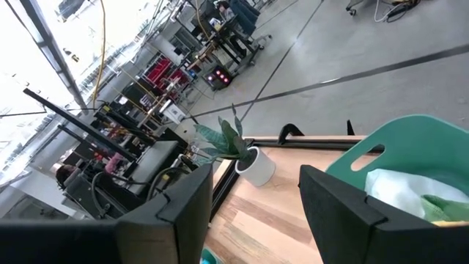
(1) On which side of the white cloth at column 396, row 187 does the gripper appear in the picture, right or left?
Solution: left
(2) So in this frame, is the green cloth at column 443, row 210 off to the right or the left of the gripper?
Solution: right
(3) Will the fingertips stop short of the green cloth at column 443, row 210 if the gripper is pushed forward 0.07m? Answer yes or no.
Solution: yes
